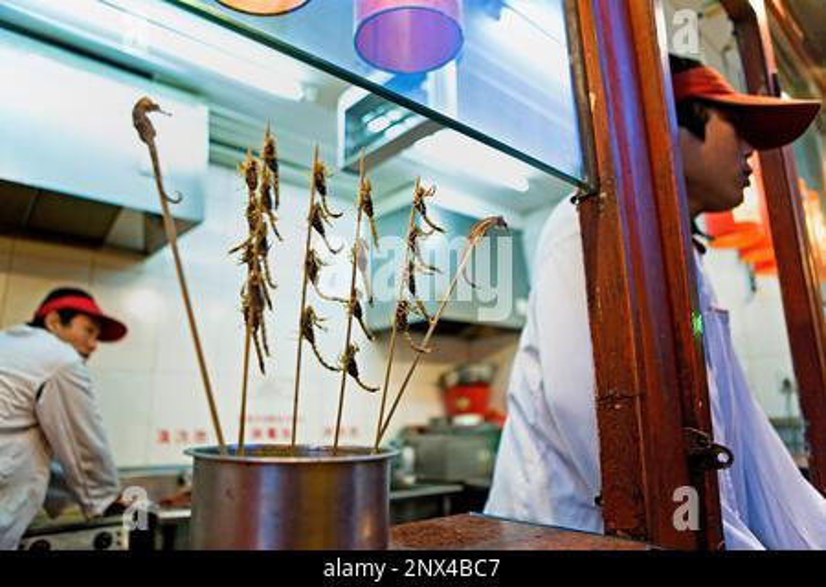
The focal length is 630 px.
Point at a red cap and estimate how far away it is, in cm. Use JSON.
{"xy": [749, 109], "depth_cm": 95.9}
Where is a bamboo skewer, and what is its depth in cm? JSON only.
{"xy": [173, 244], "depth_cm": 46.4}
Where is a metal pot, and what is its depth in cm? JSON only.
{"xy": [290, 498], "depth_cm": 42.5}
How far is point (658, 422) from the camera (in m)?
0.658
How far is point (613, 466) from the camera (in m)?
0.664
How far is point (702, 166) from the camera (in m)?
0.972
